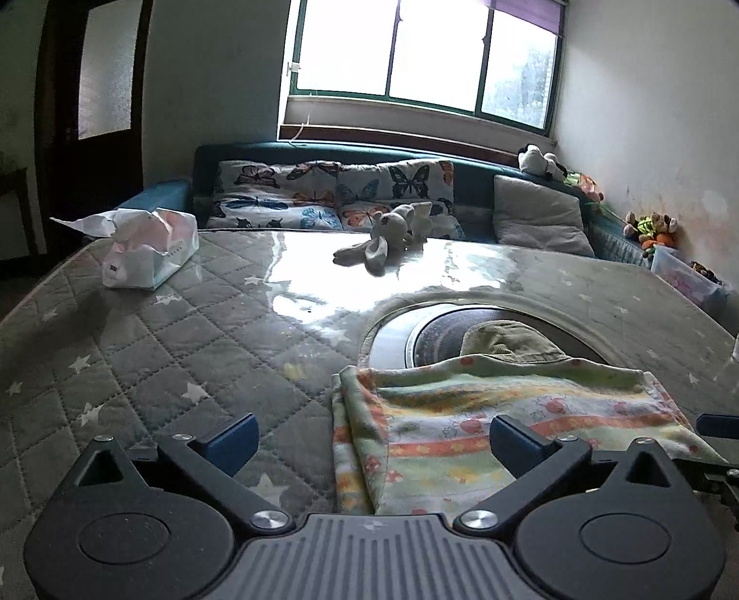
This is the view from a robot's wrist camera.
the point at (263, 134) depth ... 1.68 metres
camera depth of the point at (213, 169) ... 1.57 metres
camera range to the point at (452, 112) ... 2.33 metres
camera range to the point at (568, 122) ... 2.26 metres
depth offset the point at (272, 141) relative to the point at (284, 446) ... 1.50 metres
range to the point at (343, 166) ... 1.62 metres
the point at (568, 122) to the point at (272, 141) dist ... 2.20 metres
